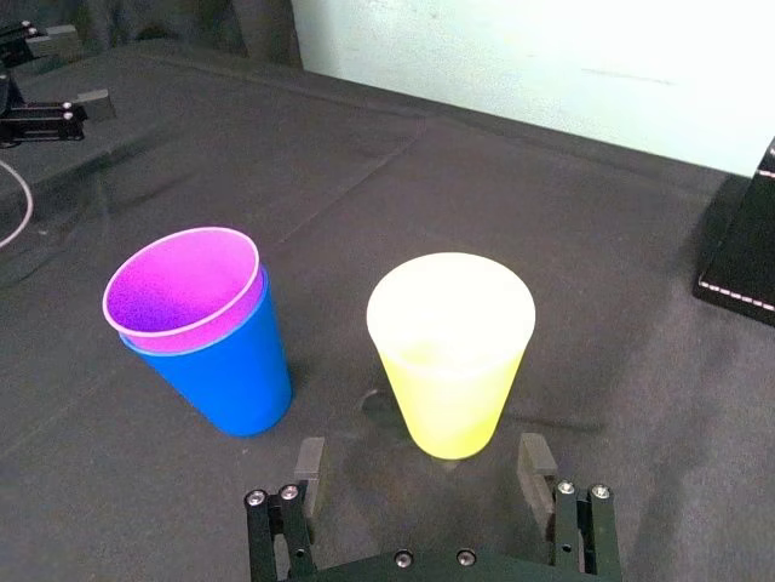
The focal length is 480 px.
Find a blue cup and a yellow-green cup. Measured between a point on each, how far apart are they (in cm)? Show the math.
Blue cup: at (233, 378), depth ≈ 20.4 cm
Yellow-green cup: at (451, 315), depth ≈ 21.8 cm
Gap in the image plane ≈ 9.9 cm
Depth gap = 21.8 - 20.4 = 1.4 cm
Total distance = sqrt(gap in the image plane^2 + depth gap^2) = sqrt(9.9^2 + 1.4^2) = 10.0 cm
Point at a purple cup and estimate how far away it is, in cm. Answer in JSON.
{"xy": [191, 285], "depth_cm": 22.6}
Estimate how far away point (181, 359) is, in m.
0.183
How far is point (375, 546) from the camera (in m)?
0.203
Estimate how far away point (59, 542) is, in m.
0.216
